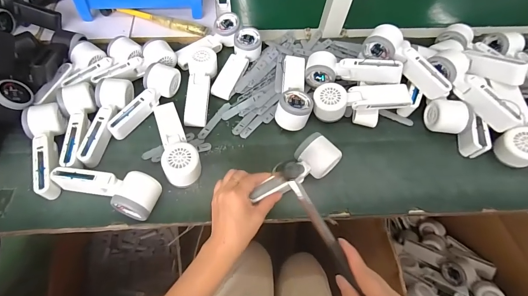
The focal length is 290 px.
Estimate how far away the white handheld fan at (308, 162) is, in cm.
46.0
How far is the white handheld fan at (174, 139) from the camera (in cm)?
49.8
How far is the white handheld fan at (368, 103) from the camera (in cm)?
54.2
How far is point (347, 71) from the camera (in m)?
0.540
